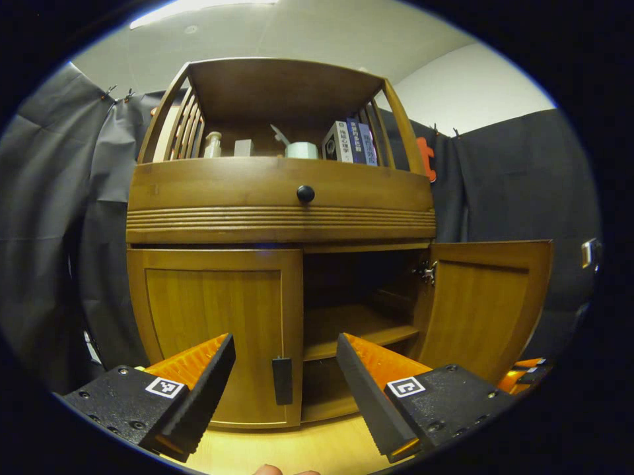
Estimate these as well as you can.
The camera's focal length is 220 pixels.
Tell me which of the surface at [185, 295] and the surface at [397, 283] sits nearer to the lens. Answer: the surface at [185, 295]
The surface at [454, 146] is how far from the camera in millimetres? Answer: 952 millimeters
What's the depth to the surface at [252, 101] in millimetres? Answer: 542 millimeters
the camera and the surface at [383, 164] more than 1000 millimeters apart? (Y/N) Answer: N
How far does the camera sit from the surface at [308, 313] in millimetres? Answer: 536 millimeters
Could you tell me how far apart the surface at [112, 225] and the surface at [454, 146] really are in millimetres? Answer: 1665 millimeters
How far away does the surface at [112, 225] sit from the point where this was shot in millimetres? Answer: 433 millimeters
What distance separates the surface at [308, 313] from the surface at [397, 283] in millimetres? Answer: 250 millimeters
